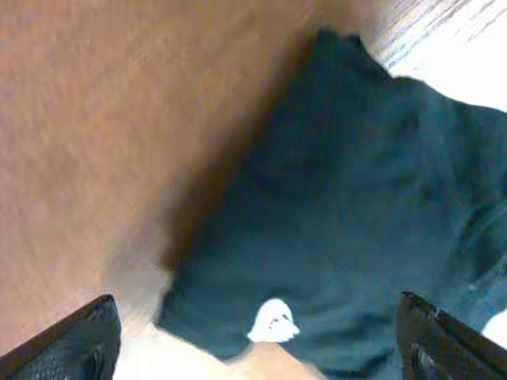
Work out how far left or right the black garment near x=402, y=189 is from the claw. A rough figure will do. Reply in plain English.
=> 70 mm right to line up with the black garment near x=402, y=189.
What is the depth value of the black garment near x=402, y=189? A rough figure will do. Reply in plain English.
=> The black garment near x=402, y=189 sits about 166 mm away.
